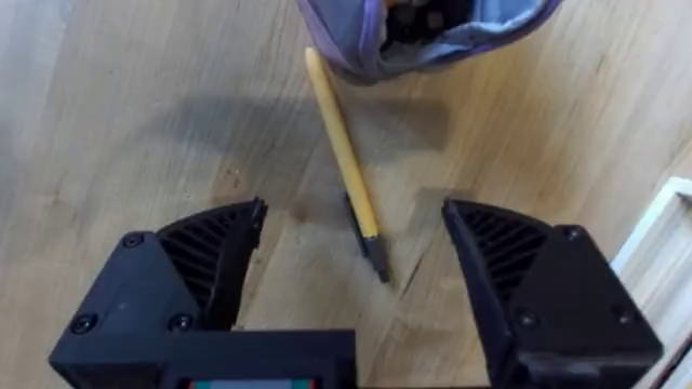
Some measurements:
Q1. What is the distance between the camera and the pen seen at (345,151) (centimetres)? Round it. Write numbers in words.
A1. Twenty-three centimetres

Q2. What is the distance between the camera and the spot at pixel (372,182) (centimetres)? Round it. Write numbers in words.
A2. Twenty-four centimetres

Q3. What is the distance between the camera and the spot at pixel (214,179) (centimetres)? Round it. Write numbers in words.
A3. Twenty-two centimetres

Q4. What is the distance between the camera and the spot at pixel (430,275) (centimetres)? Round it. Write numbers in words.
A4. Twenty-six centimetres

